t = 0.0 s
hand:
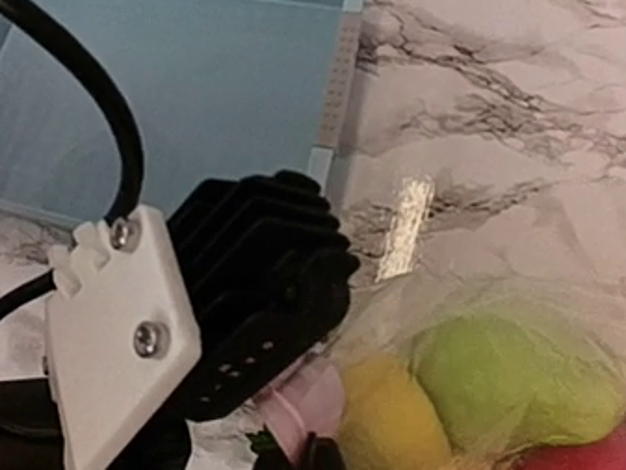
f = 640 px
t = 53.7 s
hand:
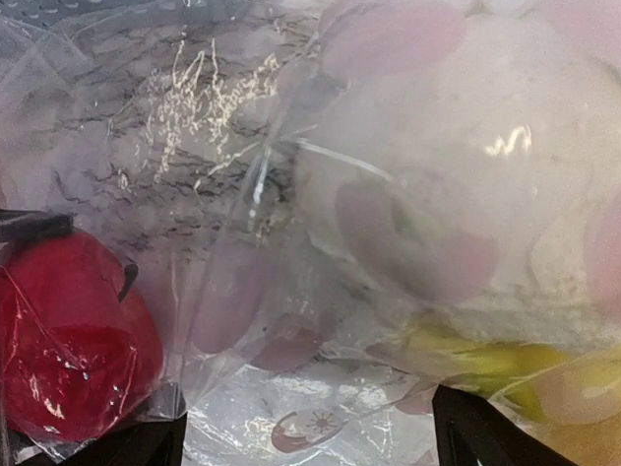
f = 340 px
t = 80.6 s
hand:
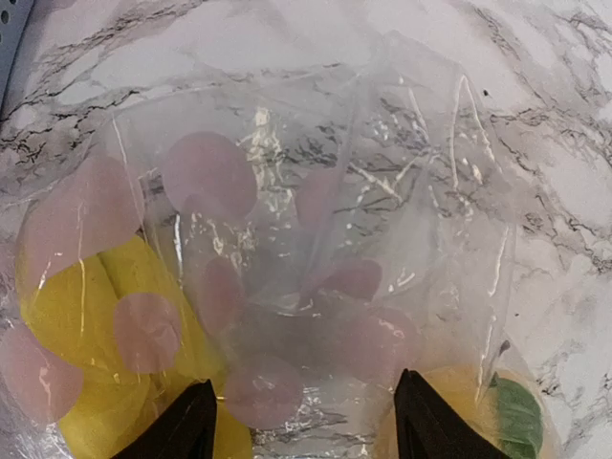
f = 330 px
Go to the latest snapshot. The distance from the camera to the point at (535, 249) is 14.7 centimeters.
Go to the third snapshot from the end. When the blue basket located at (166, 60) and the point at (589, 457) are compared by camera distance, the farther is the blue basket located at (166, 60).
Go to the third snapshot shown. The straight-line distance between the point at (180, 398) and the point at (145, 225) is 8.0 centimeters.
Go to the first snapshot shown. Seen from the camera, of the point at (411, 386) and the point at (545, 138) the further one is the point at (545, 138).
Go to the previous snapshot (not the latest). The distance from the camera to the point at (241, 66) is 13.2 centimeters.
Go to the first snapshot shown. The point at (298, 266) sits 10.7 centimeters from the camera.
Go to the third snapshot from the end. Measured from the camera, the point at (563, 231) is 37.1 centimeters away.
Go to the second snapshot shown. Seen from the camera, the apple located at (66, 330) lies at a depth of 7.1 centimeters.
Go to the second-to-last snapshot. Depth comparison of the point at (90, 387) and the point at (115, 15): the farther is the point at (115, 15).
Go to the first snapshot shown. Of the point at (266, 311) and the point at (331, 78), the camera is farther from the point at (331, 78).
